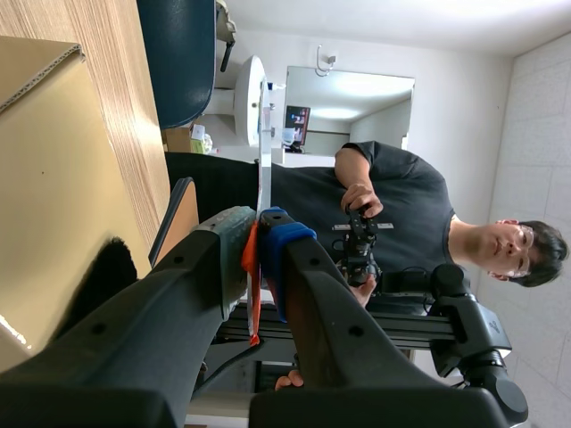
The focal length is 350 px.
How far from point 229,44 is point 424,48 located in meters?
1.265

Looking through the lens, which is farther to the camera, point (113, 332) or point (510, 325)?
point (510, 325)

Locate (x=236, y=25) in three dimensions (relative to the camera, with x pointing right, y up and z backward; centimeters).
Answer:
(-34.9, 120.5, -223.9)

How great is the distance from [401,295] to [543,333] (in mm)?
1563

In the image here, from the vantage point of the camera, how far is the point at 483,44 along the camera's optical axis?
214.6cm

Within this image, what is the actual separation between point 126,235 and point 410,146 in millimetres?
2423

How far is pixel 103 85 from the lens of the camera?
350 millimetres

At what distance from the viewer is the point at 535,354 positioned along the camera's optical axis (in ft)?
6.488

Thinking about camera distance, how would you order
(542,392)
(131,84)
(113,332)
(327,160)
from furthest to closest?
(327,160) → (542,392) → (131,84) → (113,332)

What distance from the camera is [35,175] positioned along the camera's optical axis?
0.118 m

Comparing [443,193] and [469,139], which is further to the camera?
[469,139]

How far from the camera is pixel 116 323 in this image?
0.063 m

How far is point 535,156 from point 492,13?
850 millimetres

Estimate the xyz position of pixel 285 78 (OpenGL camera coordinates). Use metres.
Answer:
(-0.040, 0.895, -2.346)

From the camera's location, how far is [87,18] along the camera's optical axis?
312 mm

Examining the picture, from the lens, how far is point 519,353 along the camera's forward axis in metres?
2.093

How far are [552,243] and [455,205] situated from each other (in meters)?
1.640

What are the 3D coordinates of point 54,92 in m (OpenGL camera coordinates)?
(-0.086, 0.044, -0.125)

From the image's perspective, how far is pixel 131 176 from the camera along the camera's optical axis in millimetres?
436

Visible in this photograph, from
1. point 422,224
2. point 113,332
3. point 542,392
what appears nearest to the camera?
point 113,332

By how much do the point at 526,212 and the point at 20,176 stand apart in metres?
2.495

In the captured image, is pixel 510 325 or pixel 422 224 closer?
pixel 422 224

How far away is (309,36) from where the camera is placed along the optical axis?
7.516ft
